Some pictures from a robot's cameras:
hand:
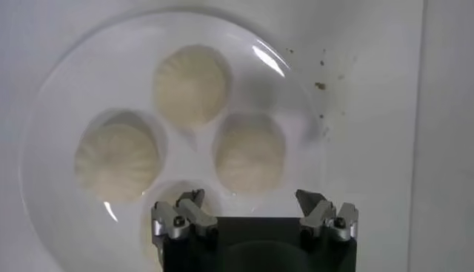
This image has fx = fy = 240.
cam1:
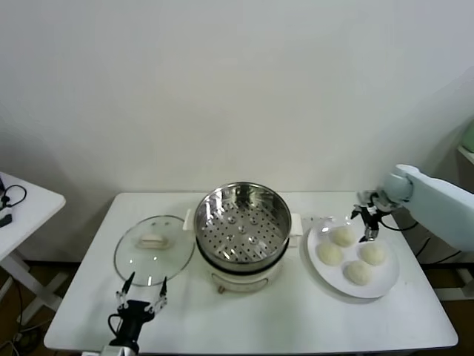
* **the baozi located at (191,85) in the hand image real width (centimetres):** 9
